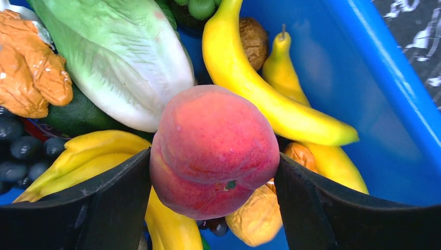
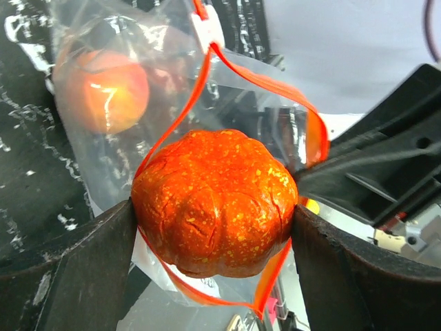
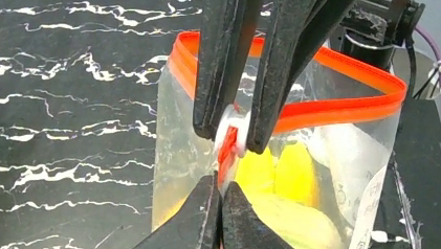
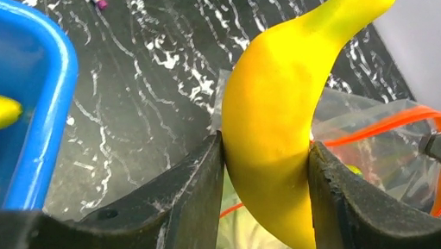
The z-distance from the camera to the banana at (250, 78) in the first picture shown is 173 mm.
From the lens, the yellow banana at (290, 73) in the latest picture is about 115 mm away.
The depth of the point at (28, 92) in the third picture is 568 mm.
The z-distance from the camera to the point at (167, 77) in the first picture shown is 169 mm.
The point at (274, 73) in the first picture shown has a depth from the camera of 205 mm.
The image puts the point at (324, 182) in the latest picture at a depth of 98 mm.
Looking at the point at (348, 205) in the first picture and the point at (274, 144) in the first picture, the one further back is the point at (274, 144) in the first picture.
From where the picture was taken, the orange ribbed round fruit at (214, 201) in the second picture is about 117 mm away.
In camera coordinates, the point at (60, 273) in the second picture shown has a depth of 74 mm.
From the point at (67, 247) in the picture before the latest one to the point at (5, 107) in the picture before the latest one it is 214 mm.
